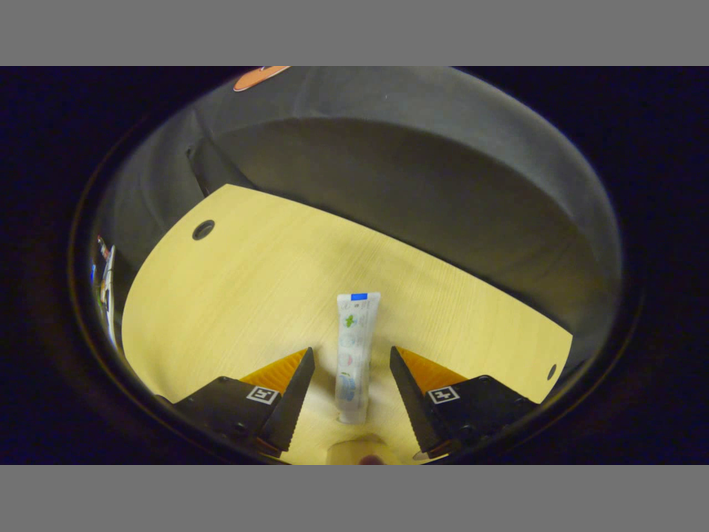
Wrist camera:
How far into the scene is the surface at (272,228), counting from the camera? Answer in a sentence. Looking through the camera, the surface at (272,228) is about 295 mm away.
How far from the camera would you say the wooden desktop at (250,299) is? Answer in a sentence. The camera is separated from the wooden desktop at (250,299) by 223 mm.
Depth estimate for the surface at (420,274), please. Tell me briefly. The depth at the surface at (420,274) is 232 mm.
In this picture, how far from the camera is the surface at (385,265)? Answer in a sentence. The z-distance from the camera to the surface at (385,265) is 243 mm.
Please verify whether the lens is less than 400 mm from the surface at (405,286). Yes
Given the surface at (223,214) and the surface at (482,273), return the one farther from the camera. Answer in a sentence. Depth comparison of the surface at (223,214) and the surface at (482,273): the farther is the surface at (223,214).
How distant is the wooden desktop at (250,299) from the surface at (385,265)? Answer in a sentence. The distance of the surface at (385,265) from the wooden desktop at (250,299) is about 202 mm.
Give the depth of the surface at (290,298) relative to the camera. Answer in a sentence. From the lens, the surface at (290,298) is about 223 mm away.
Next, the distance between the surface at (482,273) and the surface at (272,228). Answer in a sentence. The surface at (482,273) and the surface at (272,228) are 363 mm apart.
